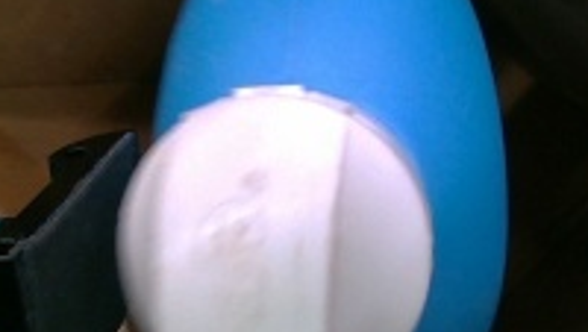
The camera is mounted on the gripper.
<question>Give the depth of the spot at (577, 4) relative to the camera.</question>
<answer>4.1 inches</answer>
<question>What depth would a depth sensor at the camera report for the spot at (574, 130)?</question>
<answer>9.2 inches</answer>
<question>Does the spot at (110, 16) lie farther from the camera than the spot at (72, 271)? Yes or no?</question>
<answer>yes</answer>
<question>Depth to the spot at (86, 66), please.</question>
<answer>6.7 inches</answer>
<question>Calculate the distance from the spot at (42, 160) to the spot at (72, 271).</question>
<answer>2.4 inches</answer>
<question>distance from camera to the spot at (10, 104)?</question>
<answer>5.6 inches</answer>
